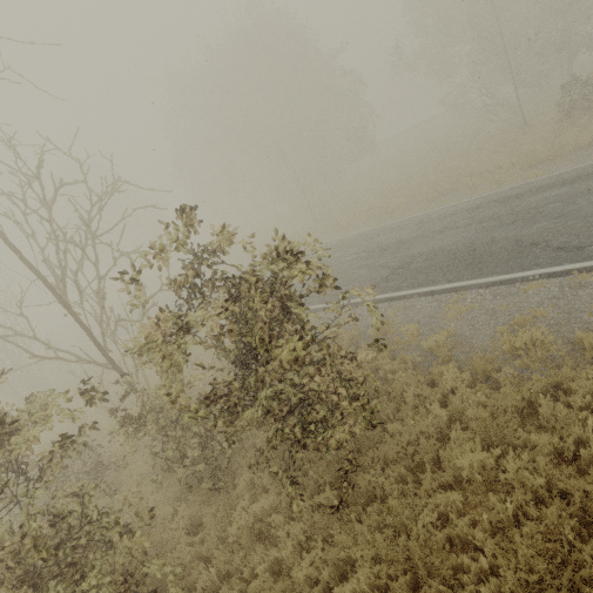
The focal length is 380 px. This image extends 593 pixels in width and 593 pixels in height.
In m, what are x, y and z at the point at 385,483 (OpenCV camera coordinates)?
(1.56, 3.21, 6.59)

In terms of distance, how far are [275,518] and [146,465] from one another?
5.12 meters

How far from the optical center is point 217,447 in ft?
28.1

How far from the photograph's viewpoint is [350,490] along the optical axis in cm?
631

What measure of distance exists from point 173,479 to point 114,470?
286cm

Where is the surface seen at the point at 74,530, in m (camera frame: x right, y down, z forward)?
(-3.49, 3.67, 6.34)

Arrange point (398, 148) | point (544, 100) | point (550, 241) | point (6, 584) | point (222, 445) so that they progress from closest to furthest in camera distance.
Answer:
point (6, 584), point (222, 445), point (550, 241), point (544, 100), point (398, 148)

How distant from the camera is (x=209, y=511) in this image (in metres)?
8.09

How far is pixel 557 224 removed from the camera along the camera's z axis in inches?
410

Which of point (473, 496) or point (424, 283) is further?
point (424, 283)

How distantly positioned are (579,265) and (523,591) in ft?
23.4

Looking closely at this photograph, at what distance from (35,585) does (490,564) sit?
20.1ft

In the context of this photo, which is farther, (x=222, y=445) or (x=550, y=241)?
(x=550, y=241)

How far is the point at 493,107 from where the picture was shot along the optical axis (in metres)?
20.4

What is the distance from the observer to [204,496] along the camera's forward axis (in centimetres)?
859

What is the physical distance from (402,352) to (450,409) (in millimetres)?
2600

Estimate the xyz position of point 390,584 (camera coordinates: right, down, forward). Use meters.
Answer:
(1.30, 3.93, 5.28)

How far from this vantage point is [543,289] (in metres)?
8.79

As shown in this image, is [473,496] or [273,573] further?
[273,573]

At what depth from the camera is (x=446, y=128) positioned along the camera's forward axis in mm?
34505

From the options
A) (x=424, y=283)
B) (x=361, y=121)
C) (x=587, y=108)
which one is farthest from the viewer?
(x=361, y=121)
